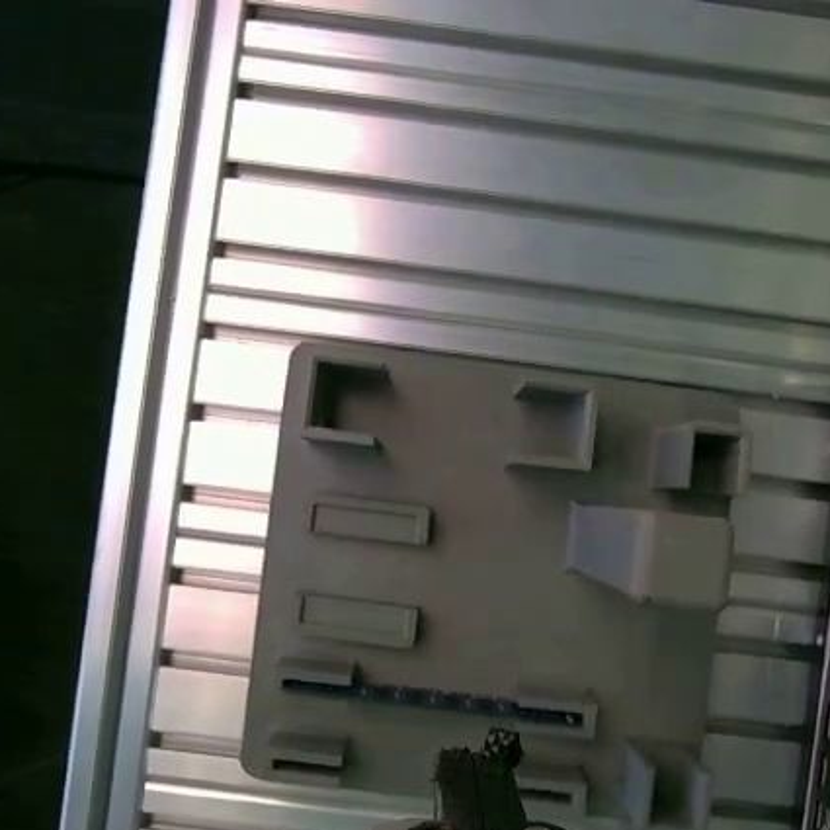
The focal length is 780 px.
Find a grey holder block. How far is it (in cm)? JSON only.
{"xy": [663, 557], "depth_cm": 22.9}
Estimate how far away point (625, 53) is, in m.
0.377
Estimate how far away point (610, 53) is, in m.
0.377
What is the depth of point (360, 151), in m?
0.376
